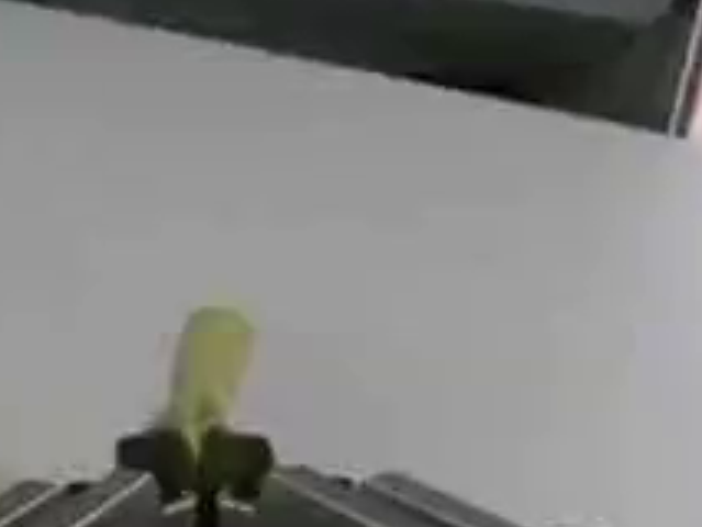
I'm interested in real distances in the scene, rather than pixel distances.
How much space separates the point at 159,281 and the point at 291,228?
6.5cm

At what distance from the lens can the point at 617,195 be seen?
0.483m

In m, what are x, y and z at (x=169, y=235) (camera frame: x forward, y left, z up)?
(0.427, 0.073, 0.011)

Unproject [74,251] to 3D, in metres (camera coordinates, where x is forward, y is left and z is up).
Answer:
(0.412, 0.107, 0.004)

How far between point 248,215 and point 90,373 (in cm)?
11.8

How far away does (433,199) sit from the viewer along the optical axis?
1.543 ft

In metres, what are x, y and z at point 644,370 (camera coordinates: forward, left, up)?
(0.381, -0.094, -0.035)

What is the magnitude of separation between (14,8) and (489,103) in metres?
0.290

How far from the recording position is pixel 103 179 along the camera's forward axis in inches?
18.22

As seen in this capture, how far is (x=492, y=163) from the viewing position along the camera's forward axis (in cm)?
50.2

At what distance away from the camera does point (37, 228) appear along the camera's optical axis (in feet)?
1.391

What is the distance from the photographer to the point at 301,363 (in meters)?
0.366

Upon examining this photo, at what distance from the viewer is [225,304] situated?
0.390 m

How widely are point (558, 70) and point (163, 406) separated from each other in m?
1.085

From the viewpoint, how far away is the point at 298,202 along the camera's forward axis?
0.459 meters

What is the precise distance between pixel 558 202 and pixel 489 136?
0.209 feet

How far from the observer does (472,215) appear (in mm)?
459

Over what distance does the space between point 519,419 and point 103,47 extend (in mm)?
345
